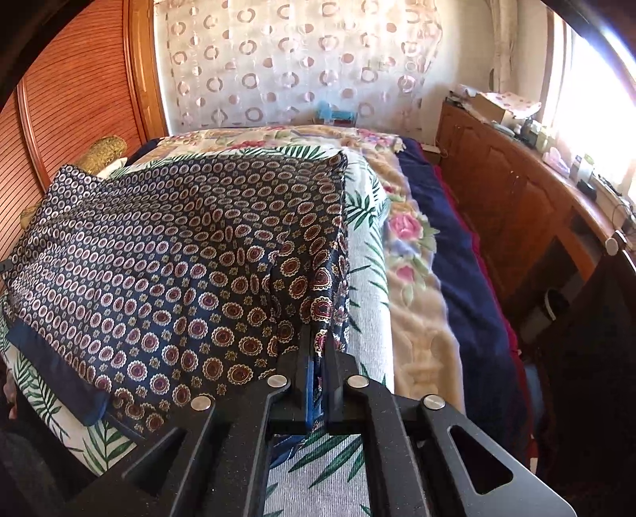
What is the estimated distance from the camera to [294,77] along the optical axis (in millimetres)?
1480

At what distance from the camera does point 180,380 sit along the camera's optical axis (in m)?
0.136

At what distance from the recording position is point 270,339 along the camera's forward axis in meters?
0.156

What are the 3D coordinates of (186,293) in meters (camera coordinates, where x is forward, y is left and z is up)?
(0.177, 0.102, -0.014)

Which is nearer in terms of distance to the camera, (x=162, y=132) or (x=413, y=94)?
(x=413, y=94)

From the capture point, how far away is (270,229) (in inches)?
7.98

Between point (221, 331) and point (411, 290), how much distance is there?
0.513 meters

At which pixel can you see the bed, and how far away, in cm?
(413, 278), 60.2 cm

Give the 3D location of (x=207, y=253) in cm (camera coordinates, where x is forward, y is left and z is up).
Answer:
(20.0, 9.4, 1.9)

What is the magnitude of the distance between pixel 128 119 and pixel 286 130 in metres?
0.888

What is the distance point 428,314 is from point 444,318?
0.129 ft

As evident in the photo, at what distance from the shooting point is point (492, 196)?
108.0cm

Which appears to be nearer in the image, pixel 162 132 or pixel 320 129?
pixel 320 129

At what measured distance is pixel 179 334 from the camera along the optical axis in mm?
156

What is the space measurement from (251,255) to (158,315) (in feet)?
0.291

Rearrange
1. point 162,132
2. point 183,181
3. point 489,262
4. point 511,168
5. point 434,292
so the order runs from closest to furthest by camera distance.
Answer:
point 183,181, point 434,292, point 511,168, point 489,262, point 162,132

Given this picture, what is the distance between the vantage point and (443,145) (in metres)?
1.574

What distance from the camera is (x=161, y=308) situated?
6.62 inches
